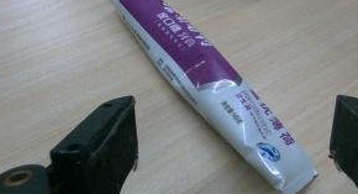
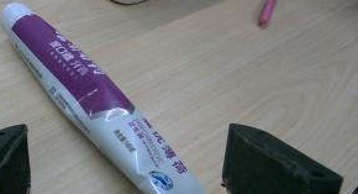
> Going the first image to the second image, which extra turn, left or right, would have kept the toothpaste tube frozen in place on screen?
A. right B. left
B
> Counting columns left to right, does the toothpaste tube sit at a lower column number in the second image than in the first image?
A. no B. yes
B
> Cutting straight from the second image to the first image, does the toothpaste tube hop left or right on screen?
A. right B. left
A
